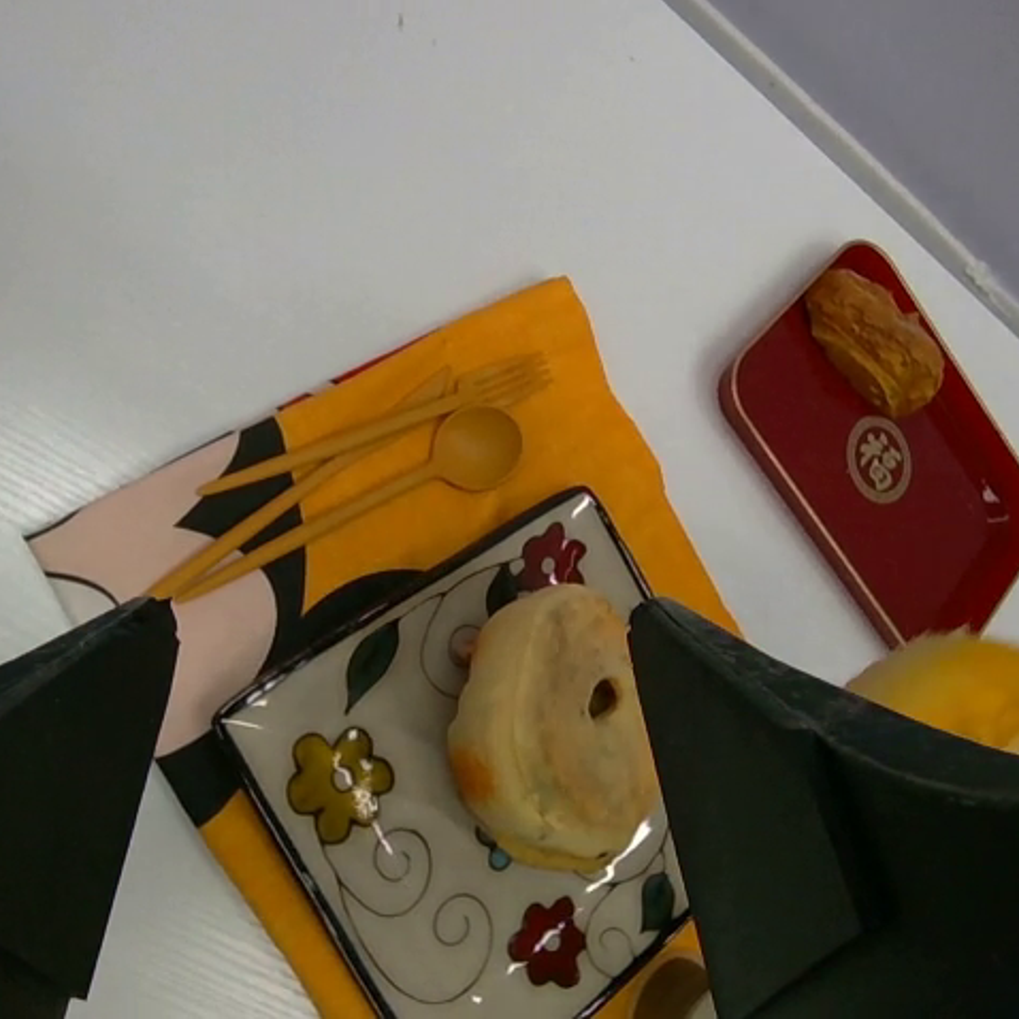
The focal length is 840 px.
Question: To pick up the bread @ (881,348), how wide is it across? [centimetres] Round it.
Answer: 5 centimeters

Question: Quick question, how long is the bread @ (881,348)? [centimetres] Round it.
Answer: 10 centimeters

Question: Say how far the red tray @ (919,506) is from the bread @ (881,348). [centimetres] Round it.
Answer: 11 centimeters

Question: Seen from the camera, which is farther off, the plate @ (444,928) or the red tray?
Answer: the red tray

